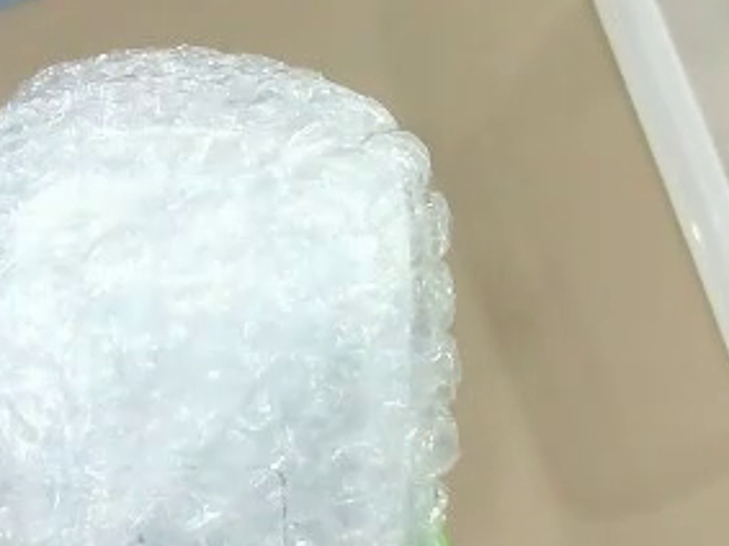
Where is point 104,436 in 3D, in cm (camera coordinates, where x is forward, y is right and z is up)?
(9.6, -2.7, -1.8)

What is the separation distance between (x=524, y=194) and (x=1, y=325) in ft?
1.47

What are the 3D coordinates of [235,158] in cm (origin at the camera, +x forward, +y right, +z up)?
(10.1, -1.4, 1.3)

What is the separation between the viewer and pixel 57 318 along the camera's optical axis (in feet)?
0.31

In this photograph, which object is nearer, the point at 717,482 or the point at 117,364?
the point at 117,364

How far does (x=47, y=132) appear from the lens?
102 mm

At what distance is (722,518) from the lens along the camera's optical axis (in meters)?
0.52

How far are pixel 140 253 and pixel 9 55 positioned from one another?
0.46m

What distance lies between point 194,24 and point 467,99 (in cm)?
16.0

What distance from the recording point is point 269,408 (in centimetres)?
9.8

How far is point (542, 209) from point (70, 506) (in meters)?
0.45

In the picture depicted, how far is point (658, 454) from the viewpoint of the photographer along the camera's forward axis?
52.1cm

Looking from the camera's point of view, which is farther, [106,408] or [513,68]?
[513,68]

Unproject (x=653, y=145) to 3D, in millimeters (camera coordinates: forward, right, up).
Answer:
(518, 167, 71)

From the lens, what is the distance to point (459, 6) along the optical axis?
1.725 feet

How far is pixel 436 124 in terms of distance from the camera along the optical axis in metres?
0.52

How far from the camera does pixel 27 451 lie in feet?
0.32

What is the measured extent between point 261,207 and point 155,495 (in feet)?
0.11

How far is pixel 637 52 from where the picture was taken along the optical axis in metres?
0.48
